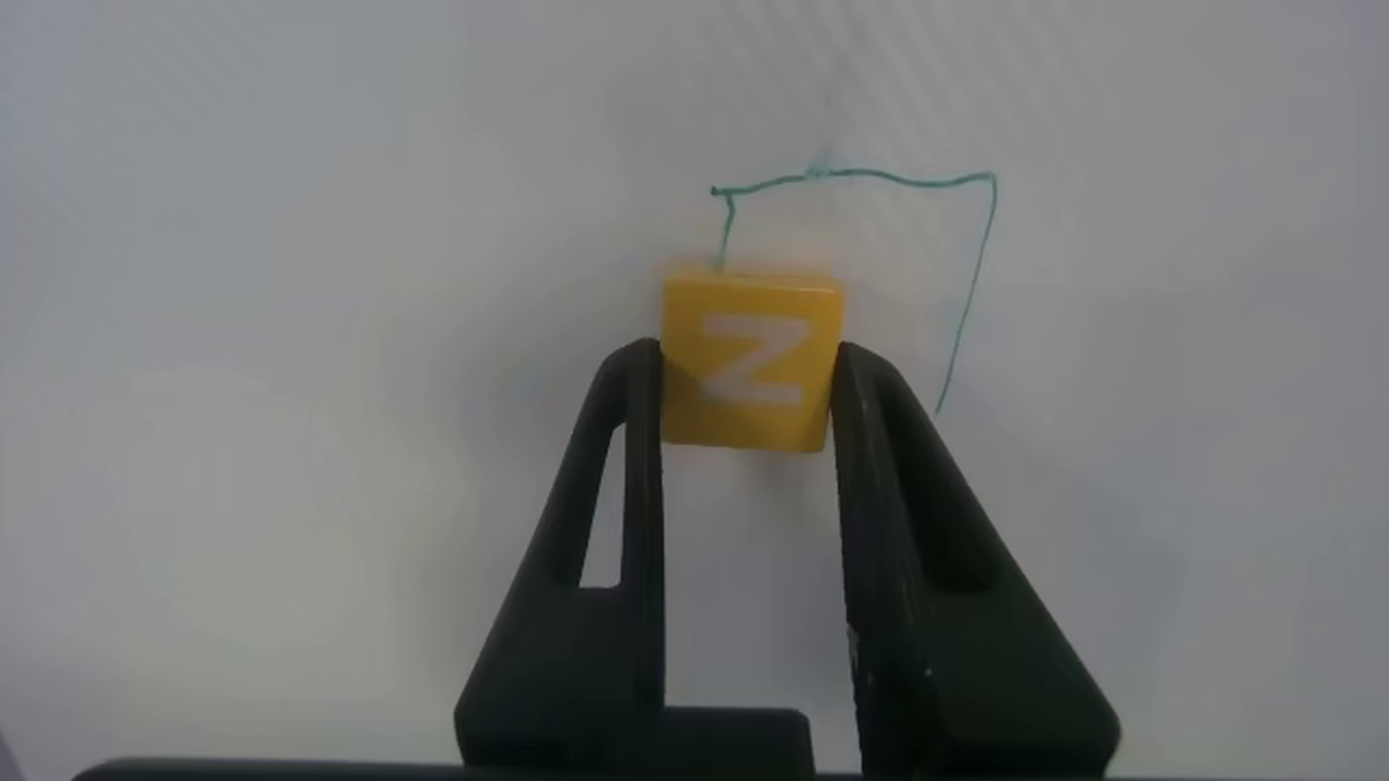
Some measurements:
width of the block near (749, 324) (cm) = 2.9
